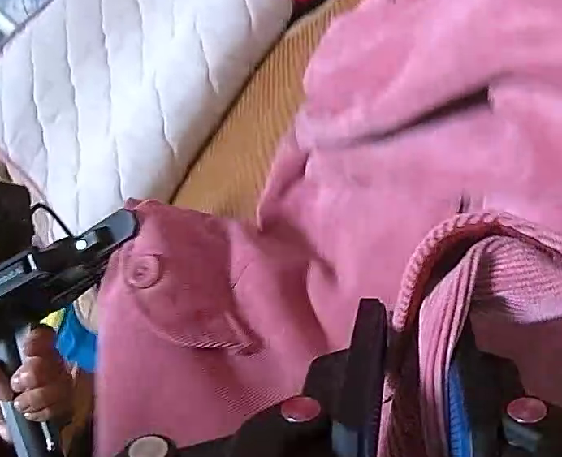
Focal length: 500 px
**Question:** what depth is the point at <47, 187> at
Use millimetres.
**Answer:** 834

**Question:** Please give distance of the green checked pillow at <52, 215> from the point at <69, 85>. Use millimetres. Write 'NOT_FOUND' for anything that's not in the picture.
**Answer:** NOT_FOUND

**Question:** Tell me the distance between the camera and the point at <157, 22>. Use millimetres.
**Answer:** 846

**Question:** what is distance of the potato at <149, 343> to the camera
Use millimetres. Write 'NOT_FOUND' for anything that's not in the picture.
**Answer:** NOT_FOUND

